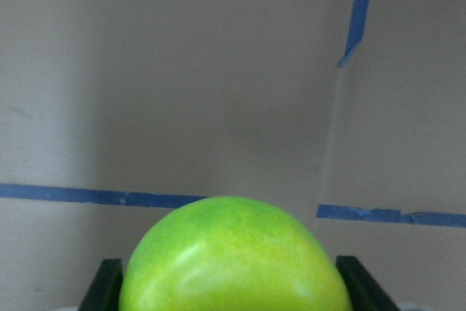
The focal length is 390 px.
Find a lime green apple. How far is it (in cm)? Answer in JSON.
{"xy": [229, 263], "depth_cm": 13.4}
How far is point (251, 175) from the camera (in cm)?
26.8
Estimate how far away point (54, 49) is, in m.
0.250
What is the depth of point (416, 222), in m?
0.279
